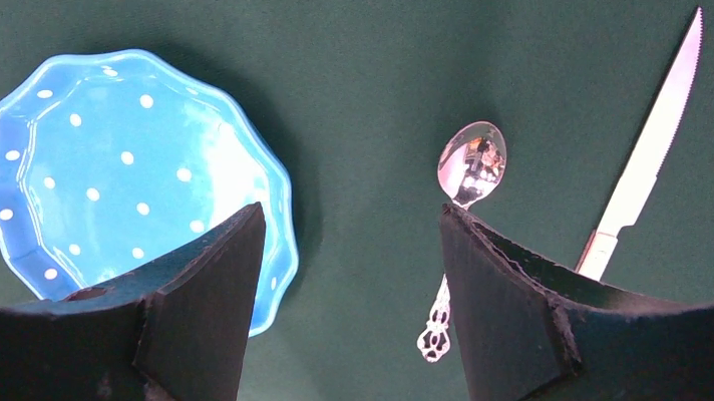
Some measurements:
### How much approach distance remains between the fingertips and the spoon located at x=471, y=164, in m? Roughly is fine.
0.06 m

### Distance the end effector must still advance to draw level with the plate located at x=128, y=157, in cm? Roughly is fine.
8 cm

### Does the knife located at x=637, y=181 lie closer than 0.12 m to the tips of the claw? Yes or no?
No

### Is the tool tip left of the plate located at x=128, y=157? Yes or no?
No

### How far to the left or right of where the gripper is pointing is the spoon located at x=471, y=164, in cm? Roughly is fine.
6 cm right

